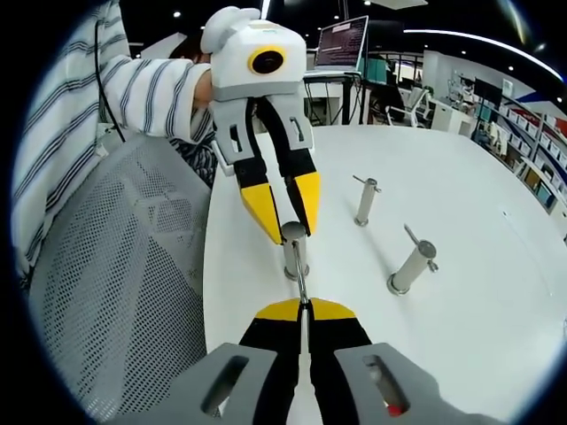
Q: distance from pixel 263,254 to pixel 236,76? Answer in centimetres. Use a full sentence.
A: Measured point to point, pixel 263,254 and pixel 236,76 are 18 cm apart.
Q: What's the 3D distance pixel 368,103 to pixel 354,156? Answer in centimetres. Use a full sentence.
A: The direct distance between pixel 368,103 and pixel 354,156 works out to 195 cm.
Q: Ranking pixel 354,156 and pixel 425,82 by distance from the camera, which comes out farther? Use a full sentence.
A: Of pixel 354,156 and pixel 425,82, the more remote from the camera is pixel 425,82.
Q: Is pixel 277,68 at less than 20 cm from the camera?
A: yep
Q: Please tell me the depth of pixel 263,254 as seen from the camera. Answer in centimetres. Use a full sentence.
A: In camera coordinates, pixel 263,254 has a depth of 21 cm.
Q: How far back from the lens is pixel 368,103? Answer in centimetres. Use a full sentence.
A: The image puts pixel 368,103 at a depth of 176 cm.
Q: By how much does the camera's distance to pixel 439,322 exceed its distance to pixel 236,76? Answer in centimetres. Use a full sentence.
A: In this image, pixel 439,322 is behind pixel 236,76 by roughly 2 cm.
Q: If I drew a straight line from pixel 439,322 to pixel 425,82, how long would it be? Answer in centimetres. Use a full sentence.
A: Going straight from pixel 439,322 to pixel 425,82 covers 610 cm.
